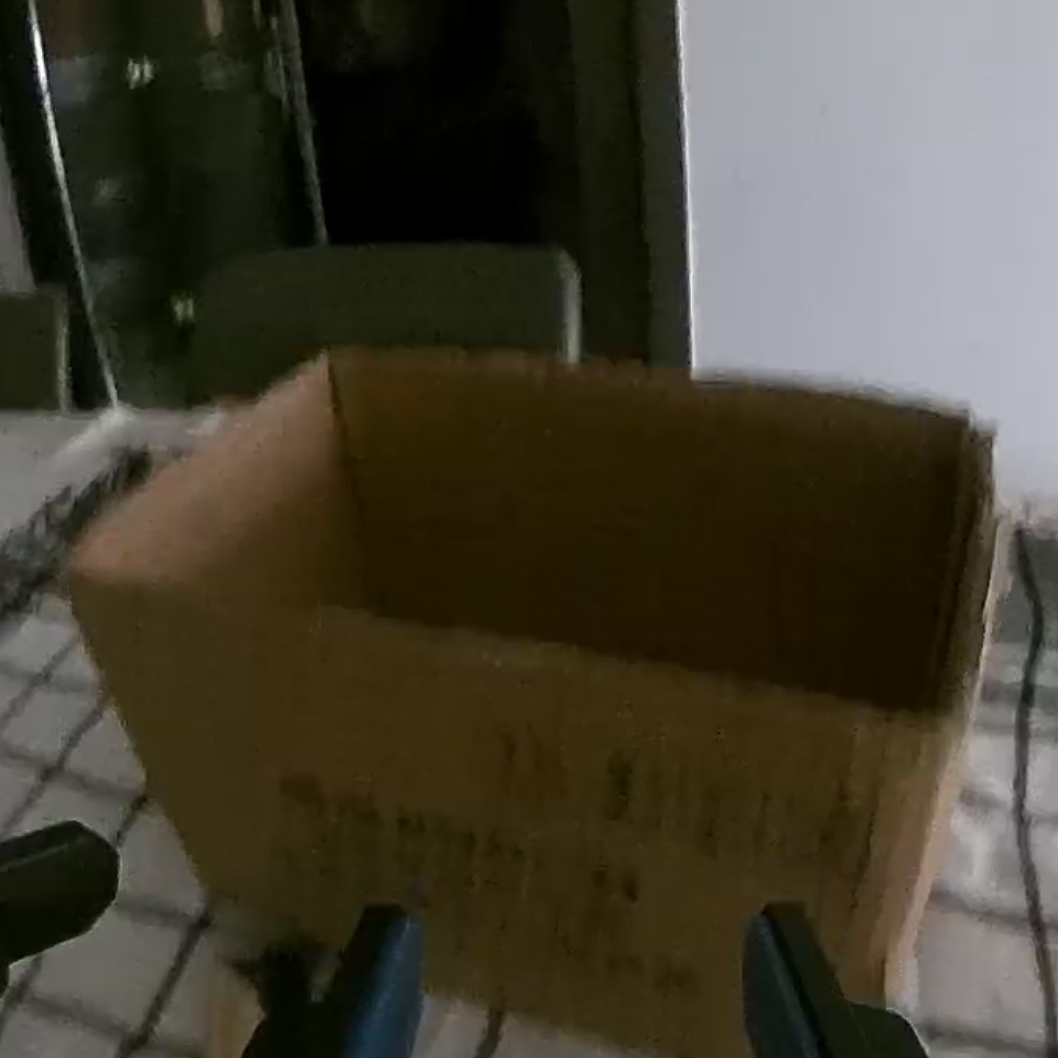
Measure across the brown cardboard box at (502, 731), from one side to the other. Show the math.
Actual span ≈ 20.1 cm
Edges: (451, 991), (574, 367)
Span in pixels = sqrt((574 - 451)^2 + (991 - 367)^2) = 636 px
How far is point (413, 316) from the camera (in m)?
0.690
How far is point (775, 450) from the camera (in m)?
0.290
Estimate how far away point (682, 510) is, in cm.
31.6
